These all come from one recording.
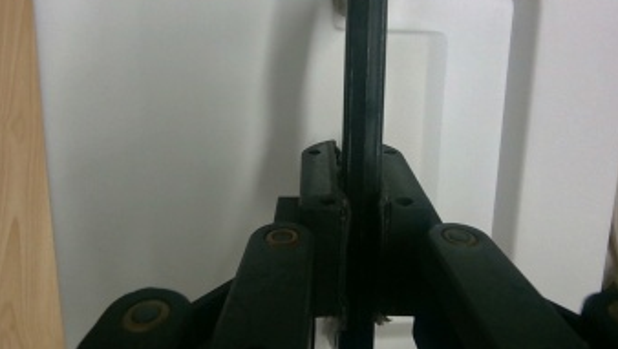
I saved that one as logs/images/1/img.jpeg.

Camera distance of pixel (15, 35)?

~302 millimeters

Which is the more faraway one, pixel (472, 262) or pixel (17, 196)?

pixel (17, 196)

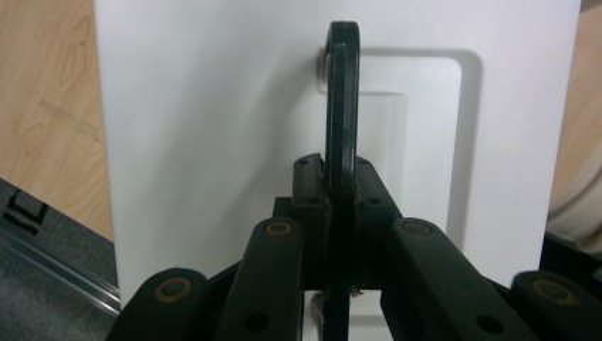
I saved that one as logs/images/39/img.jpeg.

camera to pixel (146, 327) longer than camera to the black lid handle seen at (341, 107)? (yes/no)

no

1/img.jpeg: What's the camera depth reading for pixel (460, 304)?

~60 millimeters

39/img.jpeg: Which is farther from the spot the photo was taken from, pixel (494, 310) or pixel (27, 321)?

pixel (27, 321)

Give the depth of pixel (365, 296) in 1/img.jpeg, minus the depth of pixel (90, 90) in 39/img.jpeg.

-176 millimeters

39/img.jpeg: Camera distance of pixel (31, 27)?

~257 millimeters

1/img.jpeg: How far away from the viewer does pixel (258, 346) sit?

~52 millimeters

